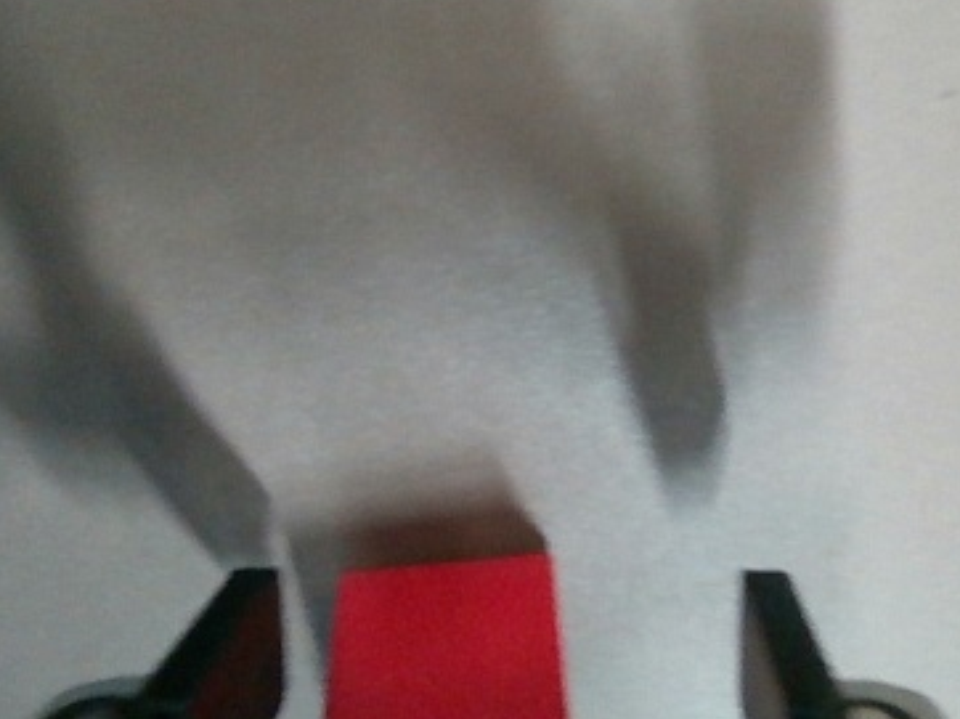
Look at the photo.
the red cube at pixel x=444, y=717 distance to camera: 0.14m
